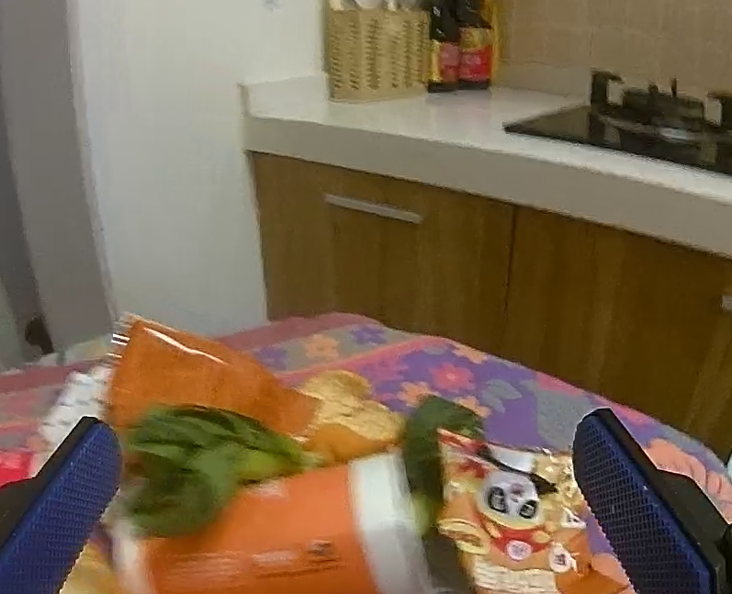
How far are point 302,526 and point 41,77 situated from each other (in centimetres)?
68.4

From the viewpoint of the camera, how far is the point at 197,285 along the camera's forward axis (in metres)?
0.776

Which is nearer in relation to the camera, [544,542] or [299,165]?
[544,542]

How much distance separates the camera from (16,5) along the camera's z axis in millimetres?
594

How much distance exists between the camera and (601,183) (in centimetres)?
48.1

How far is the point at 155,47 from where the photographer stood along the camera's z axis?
1.952ft

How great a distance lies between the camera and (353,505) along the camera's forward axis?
0.589ft

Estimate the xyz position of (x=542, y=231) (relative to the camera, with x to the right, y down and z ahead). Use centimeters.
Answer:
(17.9, -6.5, 55.2)

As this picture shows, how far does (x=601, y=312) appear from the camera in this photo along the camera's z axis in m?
0.545

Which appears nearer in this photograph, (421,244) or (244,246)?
(421,244)

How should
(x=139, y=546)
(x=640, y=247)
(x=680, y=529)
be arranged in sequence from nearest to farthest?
(x=680, y=529) → (x=139, y=546) → (x=640, y=247)

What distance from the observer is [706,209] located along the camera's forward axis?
420mm

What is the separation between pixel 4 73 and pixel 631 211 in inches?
35.48

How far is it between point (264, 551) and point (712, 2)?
104.2 cm

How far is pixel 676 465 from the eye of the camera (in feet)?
0.870

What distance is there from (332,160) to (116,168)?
268mm

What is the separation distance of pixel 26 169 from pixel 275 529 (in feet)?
2.706

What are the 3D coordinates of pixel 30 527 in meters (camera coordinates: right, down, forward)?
(-0.052, 0.037, 0.071)

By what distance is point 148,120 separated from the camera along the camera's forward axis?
62.4 centimetres

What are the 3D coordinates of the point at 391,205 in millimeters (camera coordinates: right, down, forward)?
(31, -109, 667)

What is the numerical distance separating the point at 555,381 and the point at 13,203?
89.7 centimetres

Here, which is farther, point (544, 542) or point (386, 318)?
point (386, 318)

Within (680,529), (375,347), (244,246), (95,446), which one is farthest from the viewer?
(244,246)
